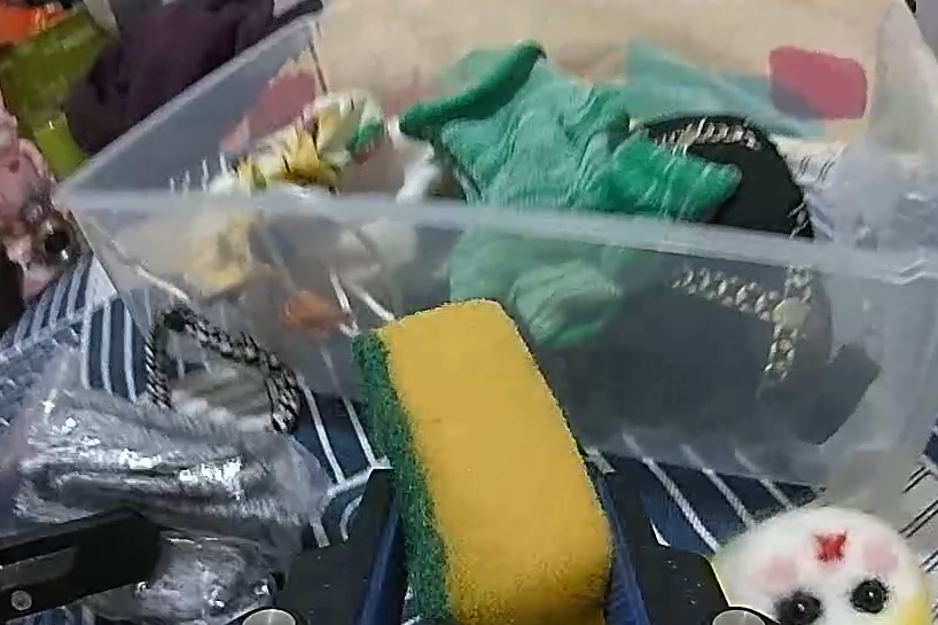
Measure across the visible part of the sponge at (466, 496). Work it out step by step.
Physical size: about 2.7 cm
Edges: (400, 516), (582, 463)
Apparent size = sqrt((582 - 400)^2 + (516 - 463)^2) = 190 px
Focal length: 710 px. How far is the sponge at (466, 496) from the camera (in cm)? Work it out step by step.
Distance from the camera = focal length * physical size / apparent size = 710 * 2.7 / 190 = 10.1 cm
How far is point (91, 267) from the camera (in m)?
0.301
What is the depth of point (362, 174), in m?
0.207
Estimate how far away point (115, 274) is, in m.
0.208
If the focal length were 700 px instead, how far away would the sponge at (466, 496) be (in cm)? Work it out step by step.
Distance from the camera = focal length * physical size / apparent size = 700 * 2.7 / 190 = 9.9 cm
